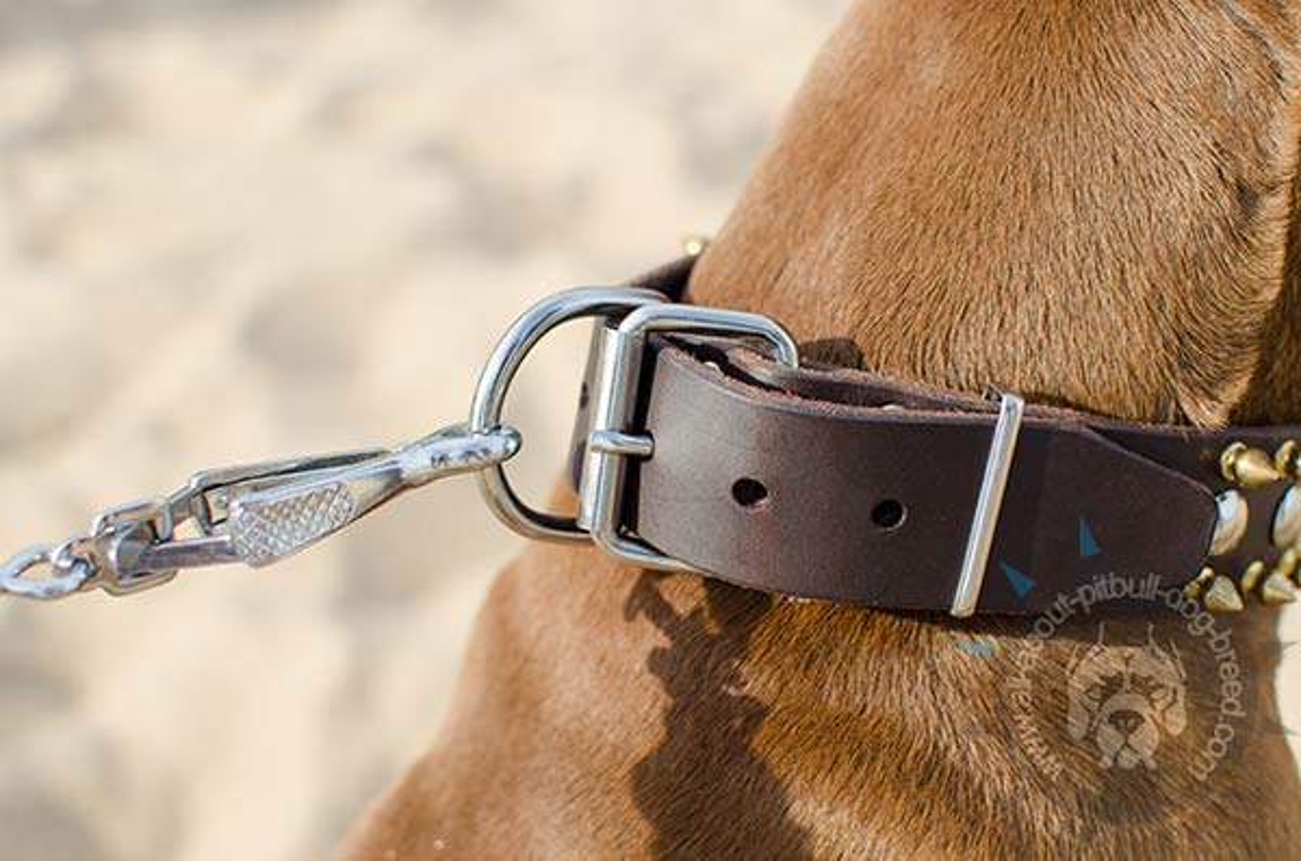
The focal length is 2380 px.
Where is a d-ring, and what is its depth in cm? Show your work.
Pixel: (506, 376)
Opposite edges: (499, 519), (573, 289)
Size in pixels = √((573 − 499)² + (519 − 289)²) = 242 px
True size ≈ 4.4 cm
Distance = focal length × true size / size in pixels = 2380 × 4.4 / 242 = 43.3 cm
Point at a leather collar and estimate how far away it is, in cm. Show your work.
Pixel: (922, 482)
Opposite edges: (577, 443), (1293, 534)
Size in pixels = √((1293 − 577)² + (534 − 443)²) = 722 px
True size ≈ 12.9 cm
Distance = focal length × true size / size in pixels = 2380 × 12.9 / 722 = 42.5 cm
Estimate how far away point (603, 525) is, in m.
0.437
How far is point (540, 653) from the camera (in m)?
0.470
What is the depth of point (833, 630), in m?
0.441
